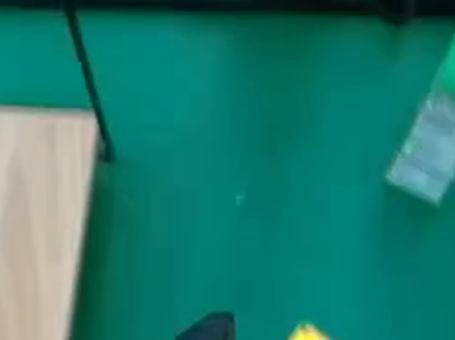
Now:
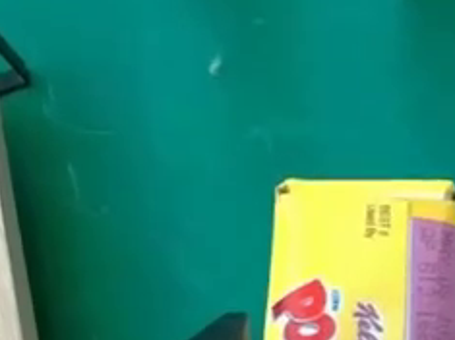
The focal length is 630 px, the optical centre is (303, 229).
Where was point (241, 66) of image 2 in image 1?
[257, 208]
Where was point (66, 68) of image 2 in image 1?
[141, 165]
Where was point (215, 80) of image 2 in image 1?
[236, 208]
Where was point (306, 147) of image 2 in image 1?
[281, 279]
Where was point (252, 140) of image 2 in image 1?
[248, 261]
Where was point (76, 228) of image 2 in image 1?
[111, 279]
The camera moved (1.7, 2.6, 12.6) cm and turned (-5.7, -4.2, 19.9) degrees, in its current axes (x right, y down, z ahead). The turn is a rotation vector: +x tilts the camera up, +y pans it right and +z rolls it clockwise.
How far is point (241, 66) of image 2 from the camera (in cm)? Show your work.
Match in image 1: (257, 208)
Lens distortion: small
Corrected for the turn = (257, 208) rotated by (5.7, 4.2, -19.9) degrees = (287, 155)
Disparity in y = 155 - 66 = 89 px
Pixels from centre = 155 - 229 = -74 px
Depth = (focal length × move down - pixels from centre × move ahead) / disparity = (630 × 2.6 - (-74) × 12.6) / 89 = (1638 - (-932.4)) / 89 = 2570.4 / 89 = 28.9 cm
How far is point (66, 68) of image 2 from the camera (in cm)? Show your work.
Match in image 1: (141, 165)
Lens distortion: small
Corrected for the turn = (141, 165) rotated by (5.7, 4.2, -19.9) degrees = (164, 155)
Disparity in x = 164 - 66 = 98 px
Pixels from centre = 164 - 303 = -139 px
Depth = (focal length × move right - pixels from centre × move ahead) / disparity = (630 × 1.7 - (-139) × 12.6) / 98 = (1071 - (-1751.4)) / 98 = 2822.4 / 98 = 28.8 cm
